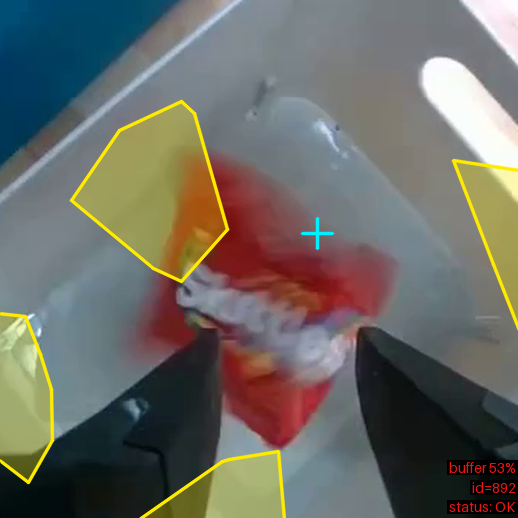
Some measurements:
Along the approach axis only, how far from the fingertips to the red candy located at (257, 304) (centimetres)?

~4.4cm

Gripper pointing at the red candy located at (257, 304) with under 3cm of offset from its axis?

yes

